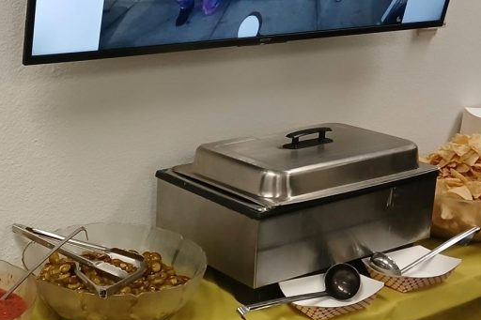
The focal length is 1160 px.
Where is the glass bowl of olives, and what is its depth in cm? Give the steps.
Position in the image: (137, 295)
Edges: (38, 287), (205, 269)
Size in the image = sqrt((205 - 38)^2 + (287 - 269)^2) = 168 px
Physical size: about 29.2 cm
Distance from the camera = focal length * physical size / size in the image = 1160 * 29.2 / 168 = 201.6 cm
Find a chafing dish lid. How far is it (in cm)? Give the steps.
Position in the image: (304, 161)
Edges: (180, 171), (417, 155)
Size in the image = sqrt((417 - 180)^2 + (171 - 155)^2) = 238 px
Physical size: about 45.2 cm
Distance from the camera = focal length * physical size / size in the image = 1160 * 45.2 / 238 = 220.3 cm
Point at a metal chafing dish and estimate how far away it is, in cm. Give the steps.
Position in the image: (297, 200)
Edges: (155, 213), (432, 189)
Size in the image = sqrt((432 - 155)^2 + (213 - 189)^2) = 278 px
Physical size: about 52.6 cm
Distance from the camera = focal length * physical size / size in the image = 1160 * 52.6 / 278 = 219.5 cm
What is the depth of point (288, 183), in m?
2.106
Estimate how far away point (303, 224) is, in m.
2.128
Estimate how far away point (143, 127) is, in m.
2.279
